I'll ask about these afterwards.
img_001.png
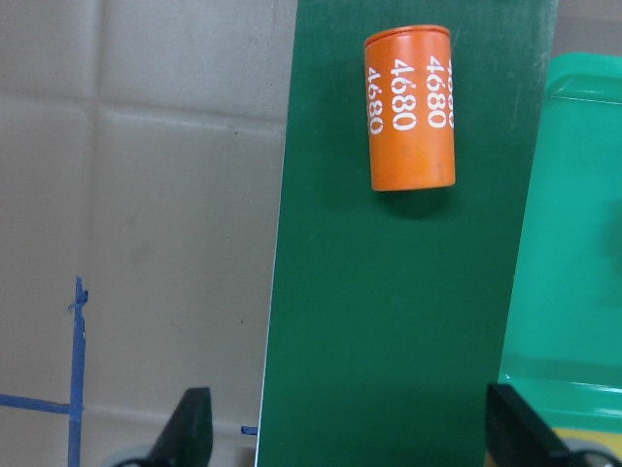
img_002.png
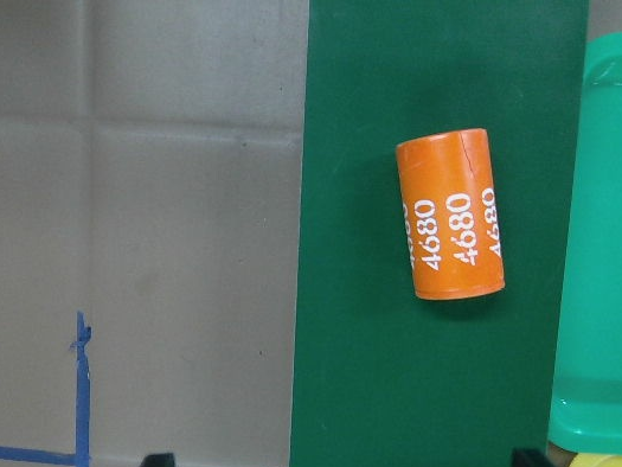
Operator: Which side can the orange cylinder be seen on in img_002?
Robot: right
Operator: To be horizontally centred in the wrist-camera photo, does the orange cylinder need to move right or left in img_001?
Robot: left
